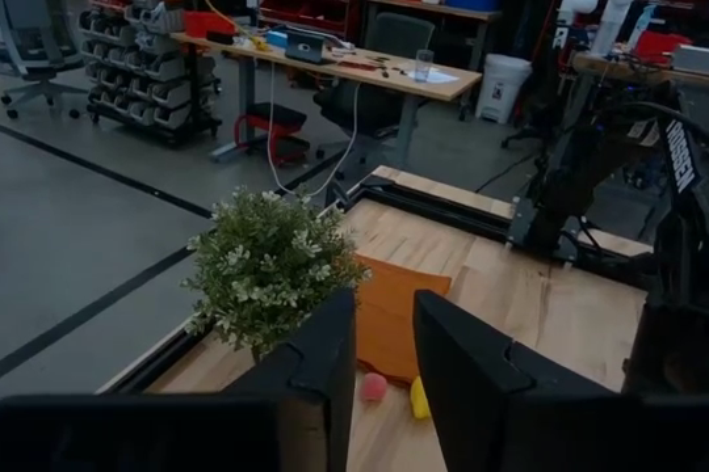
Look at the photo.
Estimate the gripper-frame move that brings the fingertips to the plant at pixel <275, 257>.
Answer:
Go 80 millimeters to the left, 100 millimeters down and 282 millimeters forward.
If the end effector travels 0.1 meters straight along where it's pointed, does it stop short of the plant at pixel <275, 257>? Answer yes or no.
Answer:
Yes
